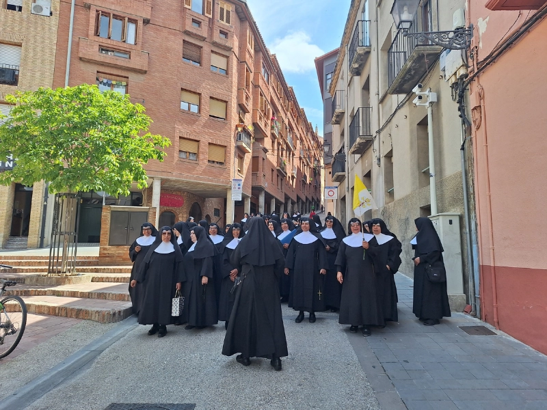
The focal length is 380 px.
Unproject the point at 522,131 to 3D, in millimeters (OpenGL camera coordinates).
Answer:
(3418, 1008, -5160)

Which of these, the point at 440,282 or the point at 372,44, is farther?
the point at 372,44

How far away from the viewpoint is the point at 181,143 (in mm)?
21484

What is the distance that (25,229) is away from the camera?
755 inches

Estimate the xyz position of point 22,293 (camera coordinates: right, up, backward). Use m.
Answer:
(-5.57, -1.97, -8.36)

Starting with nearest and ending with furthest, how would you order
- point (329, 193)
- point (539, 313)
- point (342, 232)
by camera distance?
point (539, 313) < point (342, 232) < point (329, 193)

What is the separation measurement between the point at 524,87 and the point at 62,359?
7.12 meters

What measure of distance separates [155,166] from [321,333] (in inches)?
653

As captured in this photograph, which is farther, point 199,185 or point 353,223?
point 199,185

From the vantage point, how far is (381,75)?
1277 centimetres

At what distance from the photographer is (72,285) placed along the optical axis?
9.06 meters

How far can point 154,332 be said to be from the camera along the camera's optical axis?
5863mm

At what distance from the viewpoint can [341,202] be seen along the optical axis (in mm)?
23172

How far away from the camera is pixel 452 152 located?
25.1 ft

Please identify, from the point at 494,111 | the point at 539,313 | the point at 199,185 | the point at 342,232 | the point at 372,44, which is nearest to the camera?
the point at 539,313

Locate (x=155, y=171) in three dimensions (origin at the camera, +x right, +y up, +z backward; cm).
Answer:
(-632, 181, -2017)

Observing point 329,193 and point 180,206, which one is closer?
point 329,193

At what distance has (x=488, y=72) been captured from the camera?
19.7 ft

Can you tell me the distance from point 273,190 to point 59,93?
78.3 feet

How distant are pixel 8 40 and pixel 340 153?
18.1 meters

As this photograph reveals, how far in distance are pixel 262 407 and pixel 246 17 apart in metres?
26.4

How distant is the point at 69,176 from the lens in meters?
8.91

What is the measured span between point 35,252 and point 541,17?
53.8ft
